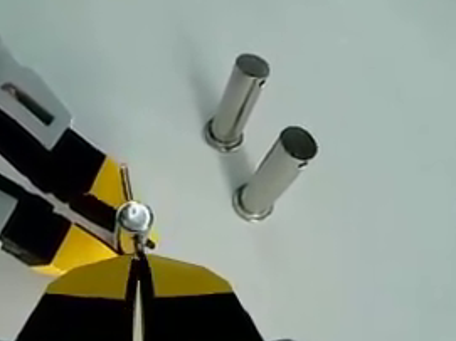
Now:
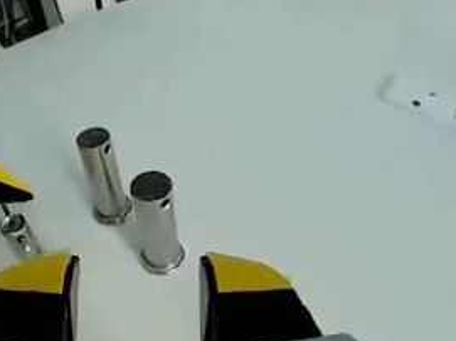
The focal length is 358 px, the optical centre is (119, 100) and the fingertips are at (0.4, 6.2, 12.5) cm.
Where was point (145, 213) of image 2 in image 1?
[276, 163]
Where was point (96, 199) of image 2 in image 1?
[217, 118]
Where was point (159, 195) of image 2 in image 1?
[302, 156]
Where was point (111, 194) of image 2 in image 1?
[236, 121]
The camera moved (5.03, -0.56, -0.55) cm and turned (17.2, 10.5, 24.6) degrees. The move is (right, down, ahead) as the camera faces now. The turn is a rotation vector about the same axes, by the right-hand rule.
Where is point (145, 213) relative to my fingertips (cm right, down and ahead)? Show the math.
Same point in image 1: (276, 163)
Lens distortion: too large to triangulate
Estimated depth ~ 16.0 cm
Right of the camera ~ 1.2 cm
Down from the camera ~ 5.3 cm
Offset = (right, down, depth) - fingertips = (1.2, 5.3, 16.0) - (0.4, 6.2, 12.5) = (0.8, -0.9, 3.5) cm
Is that point where the fingertips would close? no
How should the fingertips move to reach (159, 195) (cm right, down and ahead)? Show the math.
Same point in image 1: (302, 156)
Lens distortion: too large to triangulate
Estimated depth ~ 15.5 cm
Right of the camera ~ 1.8 cm
Down from the camera ~ 4.3 cm
Offset = (right, down, depth) - fingertips = (1.8, 4.3, 15.5) - (0.4, 6.2, 12.5) = (1.4, -1.9, 3.0) cm
Is that point where the fingertips would close? no
